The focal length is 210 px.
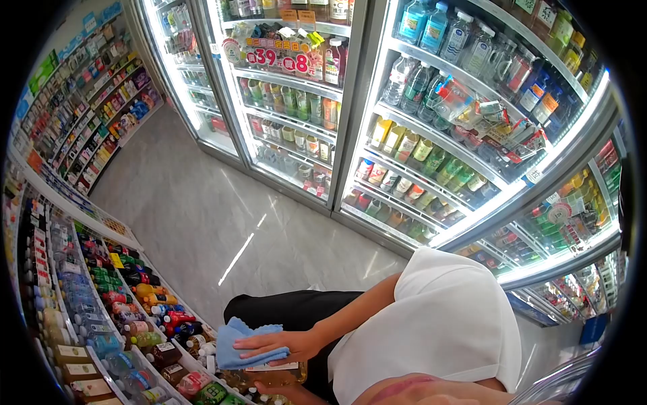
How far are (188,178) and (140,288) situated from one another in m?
1.02

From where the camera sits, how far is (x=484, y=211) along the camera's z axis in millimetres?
681

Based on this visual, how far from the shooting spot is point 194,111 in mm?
1322

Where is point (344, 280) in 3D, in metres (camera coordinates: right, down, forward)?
(0.168, 0.475, 1.245)

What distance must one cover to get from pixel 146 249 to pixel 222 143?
113.7 centimetres

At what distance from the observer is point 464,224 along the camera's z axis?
80.8cm

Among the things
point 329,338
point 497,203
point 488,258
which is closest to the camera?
point 329,338

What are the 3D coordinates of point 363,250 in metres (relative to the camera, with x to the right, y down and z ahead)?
(0.311, 0.313, 1.380)

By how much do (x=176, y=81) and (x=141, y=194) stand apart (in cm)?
115.1

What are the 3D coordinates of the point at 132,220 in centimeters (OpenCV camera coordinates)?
(-174.4, 14.3, 135.2)

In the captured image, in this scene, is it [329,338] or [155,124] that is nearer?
[329,338]

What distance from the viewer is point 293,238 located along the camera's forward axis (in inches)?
54.87

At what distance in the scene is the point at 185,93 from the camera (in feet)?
3.85

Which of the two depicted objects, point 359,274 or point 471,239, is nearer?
point 471,239

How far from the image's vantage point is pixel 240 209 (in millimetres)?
1426

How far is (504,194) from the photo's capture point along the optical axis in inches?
22.08

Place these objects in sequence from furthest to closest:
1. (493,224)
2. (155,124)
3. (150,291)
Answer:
(155,124)
(150,291)
(493,224)

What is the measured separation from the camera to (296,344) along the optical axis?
33.2 centimetres

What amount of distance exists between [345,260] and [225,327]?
106.6cm

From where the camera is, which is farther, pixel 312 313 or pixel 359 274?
pixel 359 274

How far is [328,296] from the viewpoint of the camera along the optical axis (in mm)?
558

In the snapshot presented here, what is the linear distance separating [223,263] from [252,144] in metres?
0.85

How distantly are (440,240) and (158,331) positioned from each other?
61.27 inches
